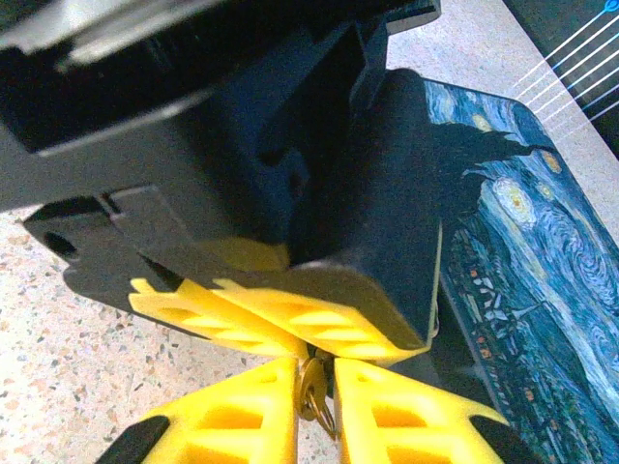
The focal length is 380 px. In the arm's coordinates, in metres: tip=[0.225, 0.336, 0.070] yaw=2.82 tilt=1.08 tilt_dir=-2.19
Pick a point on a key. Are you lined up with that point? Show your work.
Key: at (311, 390)
Spot straight below the gripper: (316, 376)
Offset right in the picture ≈ -0.005 m
Offset up in the picture ≈ -0.005 m
Picture right, in the arm's axes = (cos(yaw), sin(yaw)) = (cos(2.82), sin(2.82)) = (-0.949, 0.316)
Picture up, in the arm's axes = (-sin(yaw), cos(yaw)) = (-0.316, -0.949)
Move = offset right * picture right + offset up * picture up = -0.005 * (-0.949, 0.316) + (-0.005) * (-0.316, -0.949) = (0.006, 0.003) m
Target = tip + move = (0.225, 0.336) + (0.006, 0.003) = (0.231, 0.339) m
Length of the move = sqrt(0.006^2 + 0.003^2) = 0.007 m
Lined up (within 0.02 m)? 0.007 < 0.02, so yes
